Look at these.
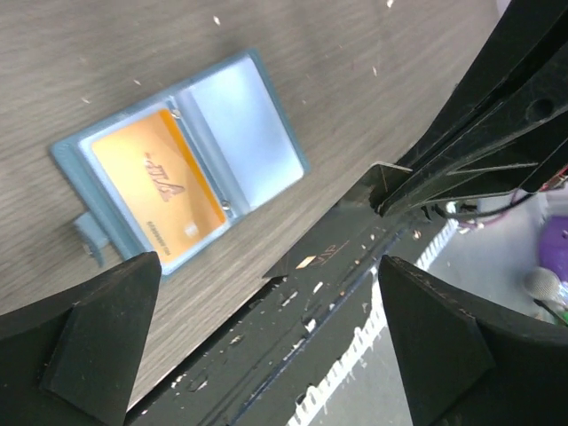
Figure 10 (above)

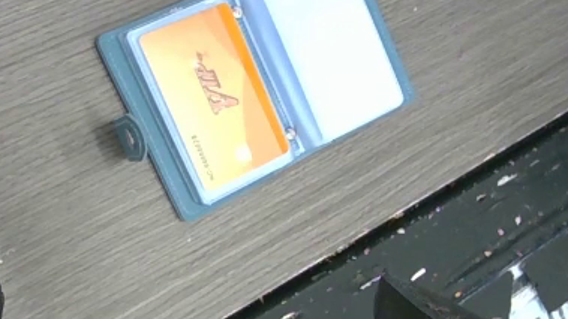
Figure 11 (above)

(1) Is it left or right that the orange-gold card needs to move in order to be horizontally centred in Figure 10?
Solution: Right
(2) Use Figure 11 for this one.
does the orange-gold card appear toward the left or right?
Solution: Left
